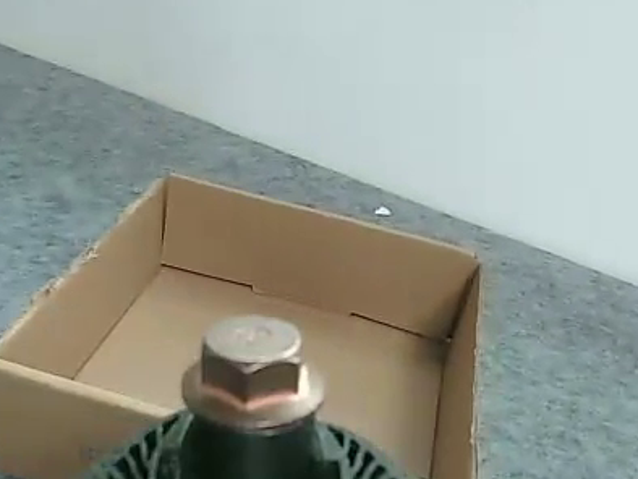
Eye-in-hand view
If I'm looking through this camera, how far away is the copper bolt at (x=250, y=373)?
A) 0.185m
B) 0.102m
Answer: B
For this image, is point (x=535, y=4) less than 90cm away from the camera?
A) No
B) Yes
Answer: B
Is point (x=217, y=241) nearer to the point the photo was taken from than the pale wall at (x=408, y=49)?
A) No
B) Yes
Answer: B
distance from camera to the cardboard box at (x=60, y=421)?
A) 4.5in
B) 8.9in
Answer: B
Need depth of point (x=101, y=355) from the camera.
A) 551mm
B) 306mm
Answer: B
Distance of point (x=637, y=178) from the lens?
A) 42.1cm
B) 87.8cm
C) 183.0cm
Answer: A
